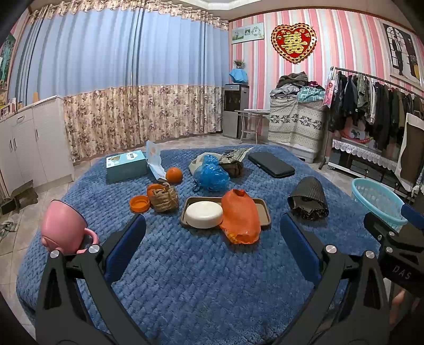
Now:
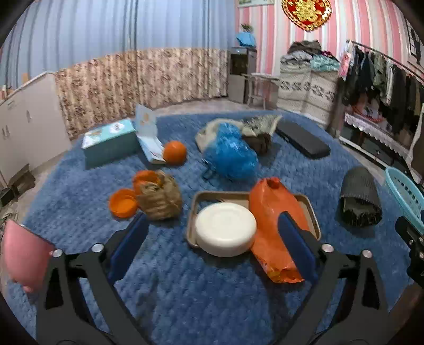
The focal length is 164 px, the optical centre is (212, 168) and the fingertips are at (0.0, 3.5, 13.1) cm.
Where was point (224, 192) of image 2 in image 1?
[206, 197]
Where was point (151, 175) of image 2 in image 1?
[159, 186]
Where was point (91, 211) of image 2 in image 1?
[114, 209]
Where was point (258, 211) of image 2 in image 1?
[226, 206]
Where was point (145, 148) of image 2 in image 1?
[153, 171]
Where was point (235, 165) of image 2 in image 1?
[213, 181]
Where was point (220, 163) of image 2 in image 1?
[204, 180]
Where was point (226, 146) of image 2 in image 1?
[207, 169]
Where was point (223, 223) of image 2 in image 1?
[202, 209]
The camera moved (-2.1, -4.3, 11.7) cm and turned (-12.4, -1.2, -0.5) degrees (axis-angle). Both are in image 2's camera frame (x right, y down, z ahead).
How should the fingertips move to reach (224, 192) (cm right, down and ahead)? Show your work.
Match in image 1: (206, 197)
Lens distortion: small
Without the rotation = (206, 197) rotated by (12.4, 1.2, 0.5) degrees = (209, 161)
Disparity in y = 161 - 192 = -31 px
Pixels from centre = 161 - 168 = -7 px
Depth = (focal length * move down - pixels from centre * move ahead) / disparity = (164 * (-4.3) - (-7) * 11.7) / (-31) = (-705.2 - (-81.9)) / (-31) = -623.3 / (-31) = 20.1 cm
Right of the camera ≈ 1.6 cm
Down from the camera ≈ 2.8 cm
Offset = (right, down, depth) - fingertips = (1.6, 2.8, 20.1) - (0.0, 3.5, 13.1) = (1.6, -0.7, 7.0) cm
Between the fingers? no
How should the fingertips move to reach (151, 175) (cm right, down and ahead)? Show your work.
Match in image 1: (159, 186)
Lens distortion: small
Without the rotation = (159, 186) rotated by (12.4, 1.2, 0.5) degrees = (163, 150)
Disparity in y = 150 - 175 = -25 px
Pixels from centre = 150 - 168 = -18 px
Depth = (focal length * move down - pixels from centre * move ahead) / disparity = (164 * (-4.3) - (-18) * 11.7) / (-25) = (-705.2 - (-210.6)) / (-25) = -494.6 / (-25) = 19.8 cm
Right of the camera ≈ -7.7 cm
Down from the camera ≈ 0.8 cm
Offset = (right, down, depth) - fingertips = (-7.7, 0.8, 19.8) - (0.0, 3.5, 13.1) = (-7.7, -2.7, 6.7) cm
Between the fingers? no
